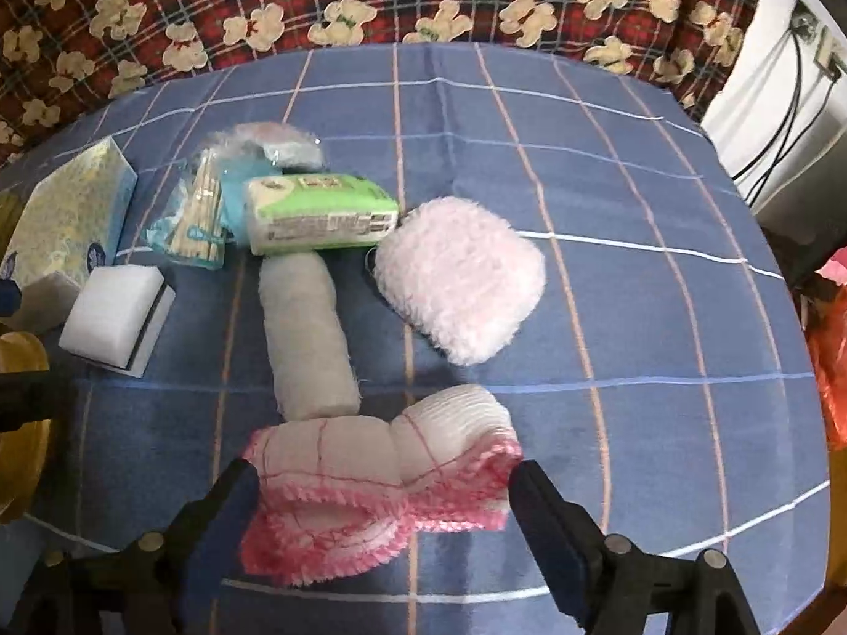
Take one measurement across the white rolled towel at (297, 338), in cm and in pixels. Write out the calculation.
Real size: about 3.4 cm
Edges: (267, 344), (343, 330)
Size in pixels = sqrt((343 - 267)^2 + (344 - 330)^2) = 77 px
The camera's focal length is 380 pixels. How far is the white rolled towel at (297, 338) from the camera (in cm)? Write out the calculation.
Depth = focal length * real size / size in pixels = 380 * 3.4 / 77 = 16.8 cm
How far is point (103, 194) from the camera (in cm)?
19.1
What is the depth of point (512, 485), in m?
0.106
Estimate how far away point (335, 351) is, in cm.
15.3
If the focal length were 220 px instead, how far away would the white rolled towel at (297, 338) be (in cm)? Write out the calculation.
Depth = focal length * real size / size in pixels = 220 * 3.4 / 77 = 9.7 cm
